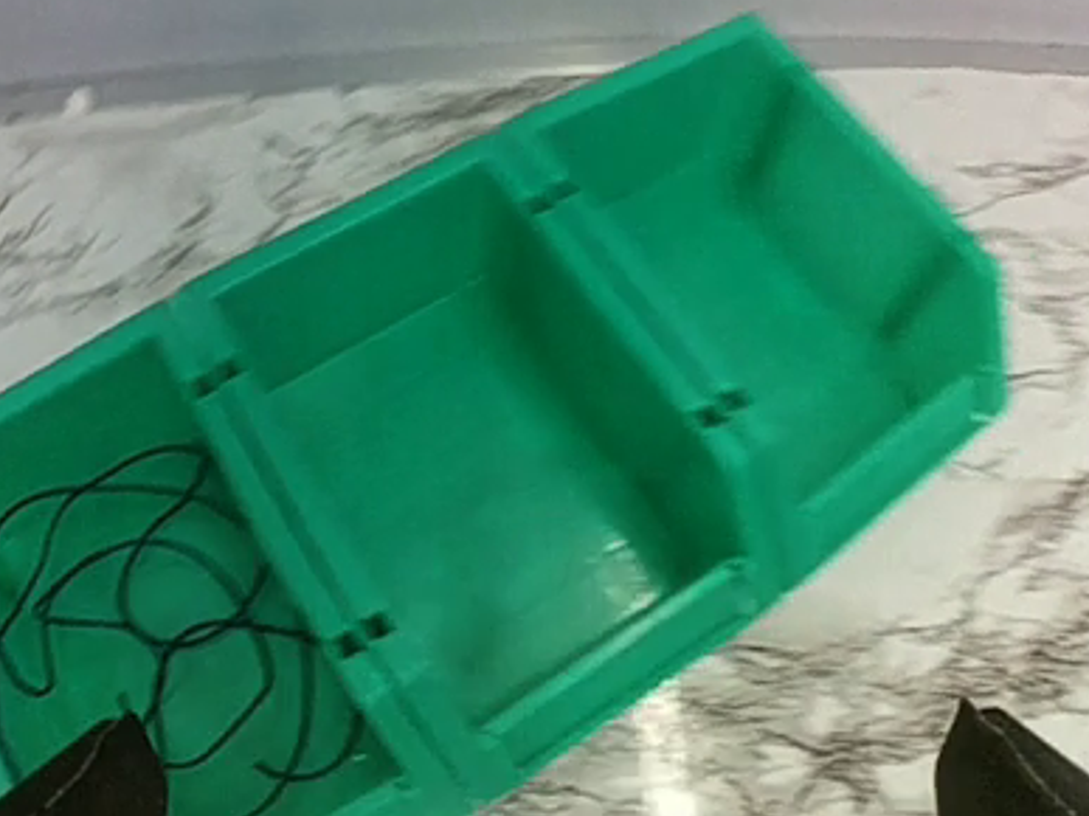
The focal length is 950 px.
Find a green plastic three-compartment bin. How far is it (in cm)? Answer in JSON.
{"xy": [513, 426], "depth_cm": 35.0}
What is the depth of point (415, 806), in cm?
24.7
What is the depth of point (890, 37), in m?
0.48
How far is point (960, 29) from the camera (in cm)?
48.5
